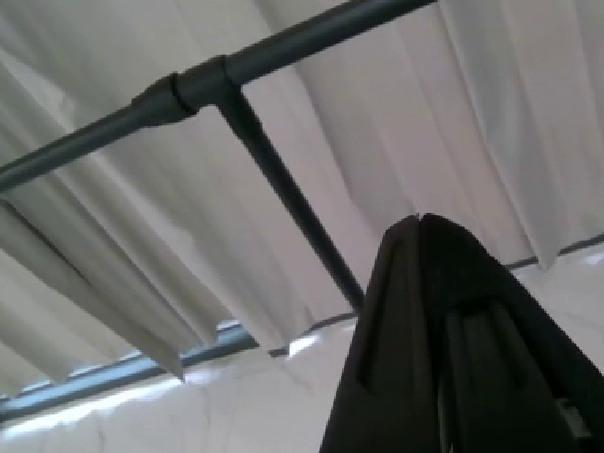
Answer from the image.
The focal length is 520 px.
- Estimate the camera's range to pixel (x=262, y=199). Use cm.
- Somewhere near 151.0cm.
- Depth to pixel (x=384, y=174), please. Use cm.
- The depth is 142.4cm.
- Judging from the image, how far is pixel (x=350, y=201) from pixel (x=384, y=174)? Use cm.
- Around 12.2cm, point to point.
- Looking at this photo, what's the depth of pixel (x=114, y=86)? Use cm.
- Roughly 130.5cm from the viewpoint.
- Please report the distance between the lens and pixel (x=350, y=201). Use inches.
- I'd estimate 57.4in.
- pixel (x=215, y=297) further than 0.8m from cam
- yes
